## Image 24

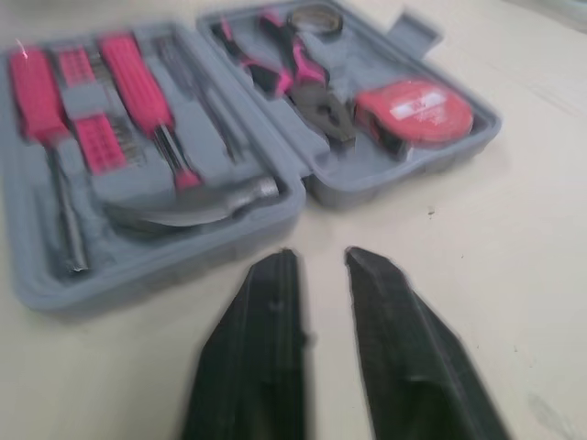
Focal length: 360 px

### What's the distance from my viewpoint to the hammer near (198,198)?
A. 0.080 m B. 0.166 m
B

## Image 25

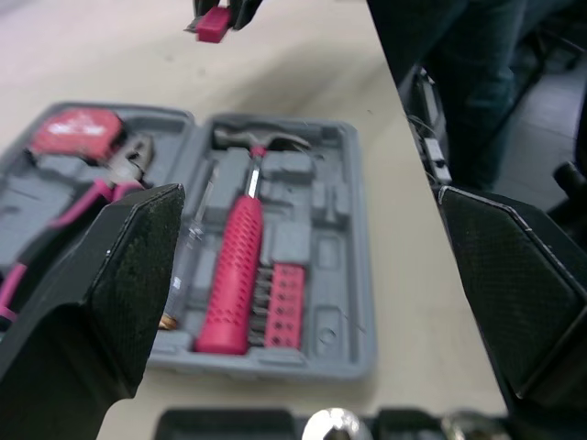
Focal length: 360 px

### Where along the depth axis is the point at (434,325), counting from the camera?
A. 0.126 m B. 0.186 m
B

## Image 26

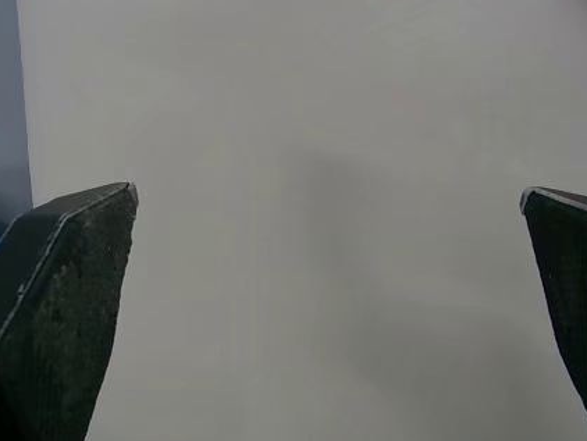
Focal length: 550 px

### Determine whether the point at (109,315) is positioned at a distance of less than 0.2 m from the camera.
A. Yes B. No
A

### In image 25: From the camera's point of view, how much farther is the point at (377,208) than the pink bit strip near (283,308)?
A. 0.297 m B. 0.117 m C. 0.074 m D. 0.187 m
C

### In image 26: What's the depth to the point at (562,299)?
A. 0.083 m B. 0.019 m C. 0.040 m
A

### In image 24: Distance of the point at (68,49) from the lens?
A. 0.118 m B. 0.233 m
B

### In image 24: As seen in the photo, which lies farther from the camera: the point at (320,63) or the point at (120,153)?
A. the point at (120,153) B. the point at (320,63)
B

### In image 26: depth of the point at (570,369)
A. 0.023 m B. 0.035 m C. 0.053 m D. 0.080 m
D

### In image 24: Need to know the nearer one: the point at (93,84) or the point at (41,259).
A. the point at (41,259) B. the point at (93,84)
A

